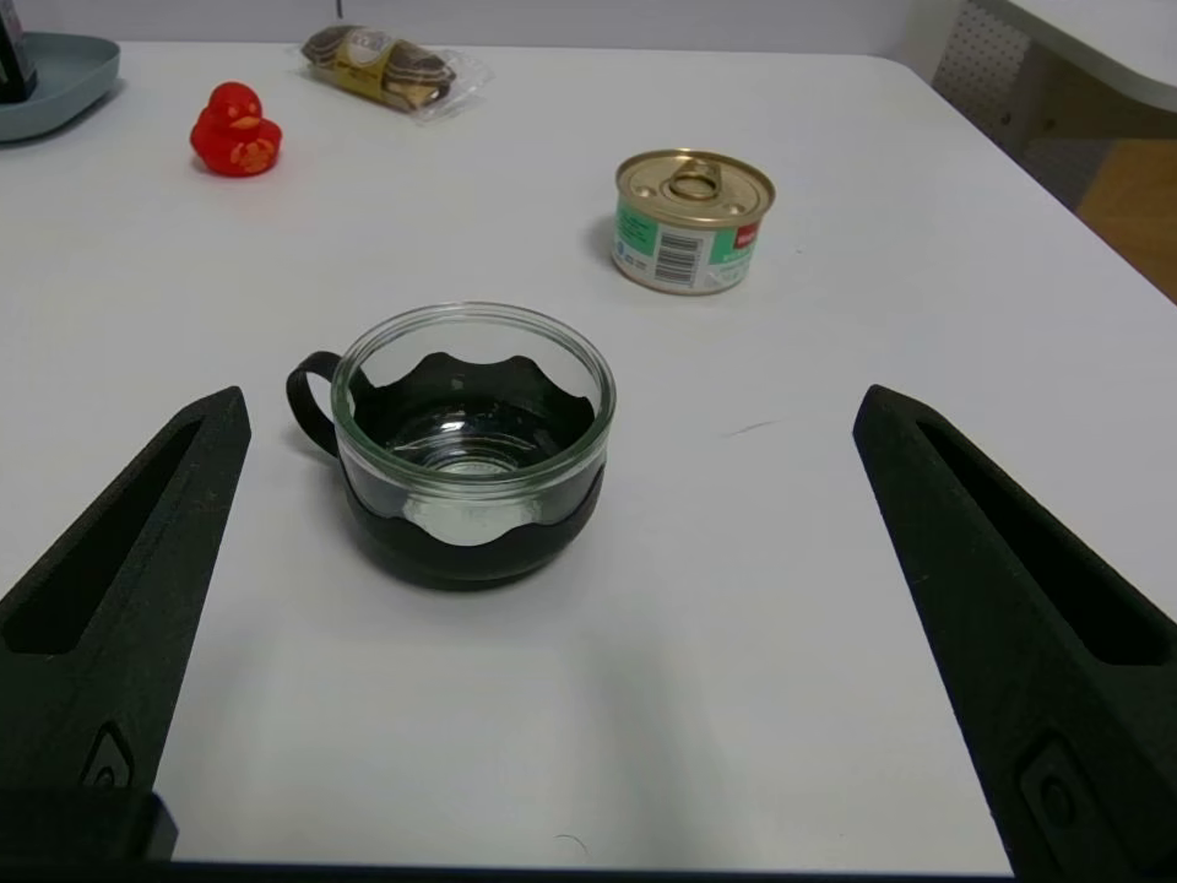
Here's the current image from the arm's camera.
The real width of the cup at <471, 400> is roughly 3.1 inches.
Between the duck at <237, 139> and the cup at <471, 400>, the lens is nearest to the cup.
The physical width of the duck at <237, 139> comes out to 1.7 inches.
